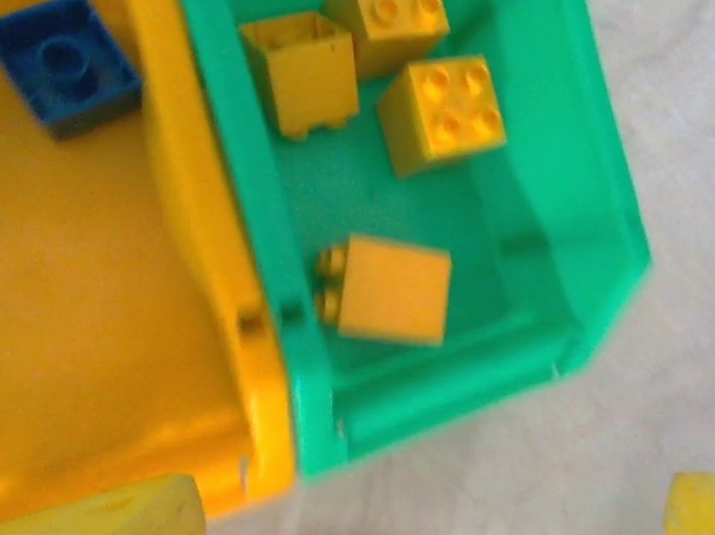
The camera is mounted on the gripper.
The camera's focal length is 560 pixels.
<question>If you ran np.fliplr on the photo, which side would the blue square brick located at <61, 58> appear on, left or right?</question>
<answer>Right</answer>
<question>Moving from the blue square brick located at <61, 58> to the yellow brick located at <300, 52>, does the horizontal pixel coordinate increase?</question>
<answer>Yes</answer>
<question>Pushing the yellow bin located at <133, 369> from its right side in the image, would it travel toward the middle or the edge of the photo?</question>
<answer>The edge</answer>
